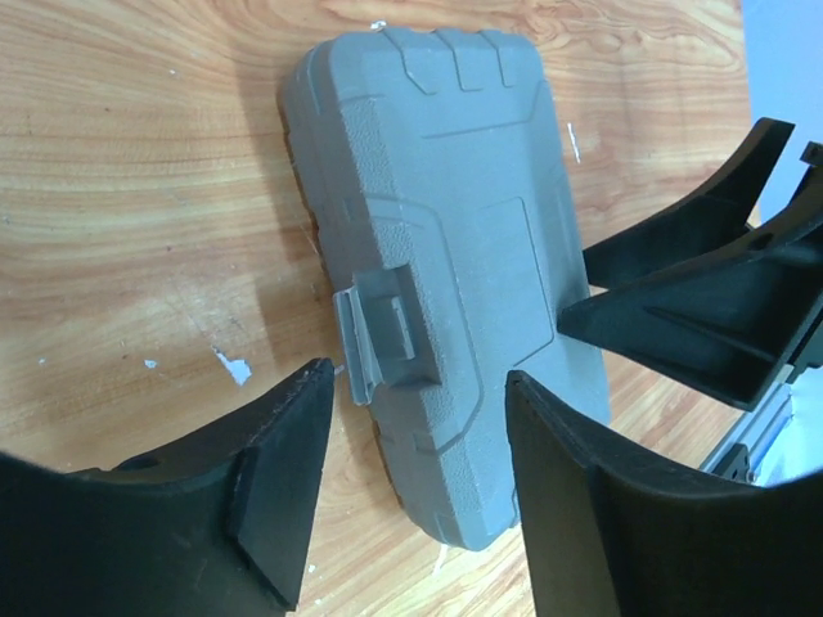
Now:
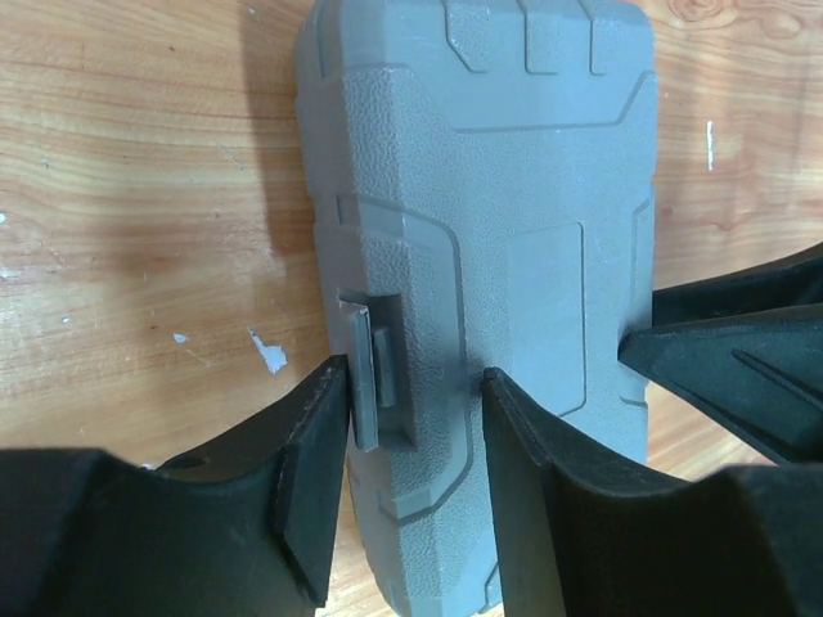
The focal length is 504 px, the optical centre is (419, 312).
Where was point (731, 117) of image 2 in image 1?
[585, 118]
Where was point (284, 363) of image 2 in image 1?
[249, 374]
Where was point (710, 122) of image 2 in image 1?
[569, 124]
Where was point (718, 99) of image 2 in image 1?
[571, 105]
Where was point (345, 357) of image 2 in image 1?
moved
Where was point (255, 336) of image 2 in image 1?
[219, 353]
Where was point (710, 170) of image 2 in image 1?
[579, 162]
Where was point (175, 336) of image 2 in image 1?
[146, 362]
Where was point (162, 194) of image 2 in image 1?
[116, 235]
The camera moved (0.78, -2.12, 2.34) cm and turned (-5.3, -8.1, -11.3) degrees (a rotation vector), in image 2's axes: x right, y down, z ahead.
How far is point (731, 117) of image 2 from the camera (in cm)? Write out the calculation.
Same point in image 1: (585, 118)
Lens distortion: small
With the camera's turn undone = (585, 118) rotated by (5.3, 8.1, 11.3) degrees = (721, 96)
Shift in y = 96 − 117 = -21 px
Pixels from centre = 96 − 312 = -216 px
Depth = (focal length × move down − pixels from centre × move ahead) / shift = (504 × (-2.12) − (-216) × 2.34) / (-21) = (-1068.48 − (-505.44)) / (-21) = -563.04 / (-21) = 26.8 cm
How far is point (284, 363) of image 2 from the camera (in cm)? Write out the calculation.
Same point in image 1: (249, 374)
Lens distortion: small
With the camera's turn undone = (249, 374) rotated by (5.3, 8.1, 11.3) degrees = (321, 300)
Shift in y = 300 − 363 = -63 px
Pixels from centre = 300 − 312 = -12 px
Depth = (focal length × move down − pixels from centre × move ahead) / shift = (504 × (-2.12) − (-12) × 2.34) / (-63) = (-1068.48 − (-28.08)) / (-63) = -1040.4 / (-63) = 16.5 cm
